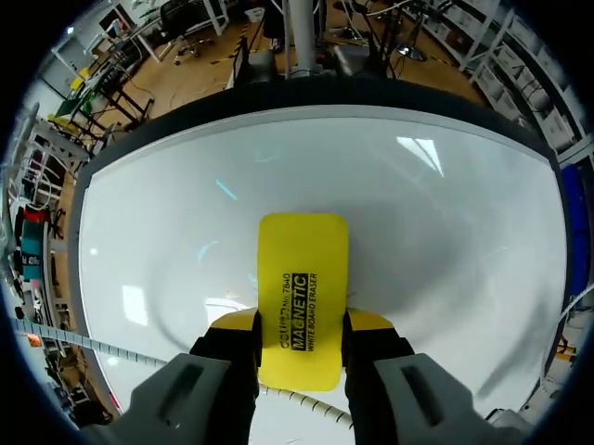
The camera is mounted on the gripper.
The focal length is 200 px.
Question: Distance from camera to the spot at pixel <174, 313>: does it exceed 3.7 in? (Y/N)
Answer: Y

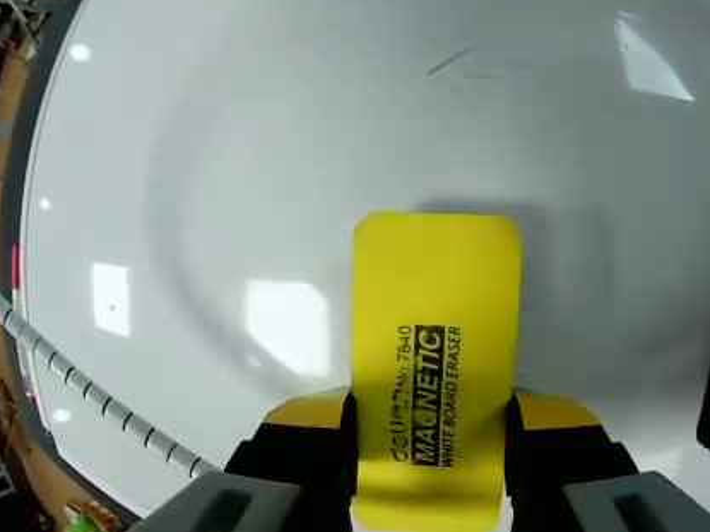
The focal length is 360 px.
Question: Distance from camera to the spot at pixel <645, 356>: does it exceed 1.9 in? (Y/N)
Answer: Y

